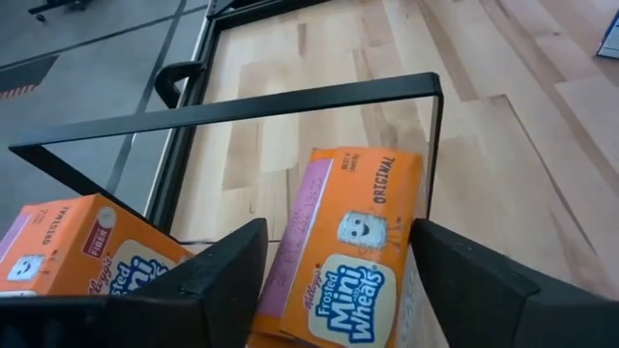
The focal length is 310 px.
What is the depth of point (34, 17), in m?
3.493
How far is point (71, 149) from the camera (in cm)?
195.0
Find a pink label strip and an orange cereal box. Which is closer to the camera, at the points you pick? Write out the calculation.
Pink label strip: pixel (274, 299), depth ≈ 9.0 cm
Orange cereal box: pixel (80, 249), depth ≈ 12.6 cm
Comparison: 9.0 < 12.6
Closer: pink label strip
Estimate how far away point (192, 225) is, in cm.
32.3
